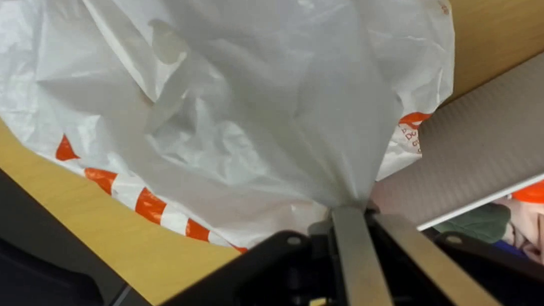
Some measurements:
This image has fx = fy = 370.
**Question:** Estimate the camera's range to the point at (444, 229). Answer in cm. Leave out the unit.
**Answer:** 32.8

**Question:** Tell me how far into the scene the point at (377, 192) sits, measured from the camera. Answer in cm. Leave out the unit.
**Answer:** 34.9

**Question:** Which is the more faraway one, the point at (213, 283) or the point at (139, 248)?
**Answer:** point at (139, 248)

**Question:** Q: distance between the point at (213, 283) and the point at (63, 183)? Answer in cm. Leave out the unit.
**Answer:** 49.9

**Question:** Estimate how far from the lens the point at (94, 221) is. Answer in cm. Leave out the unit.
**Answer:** 54.7

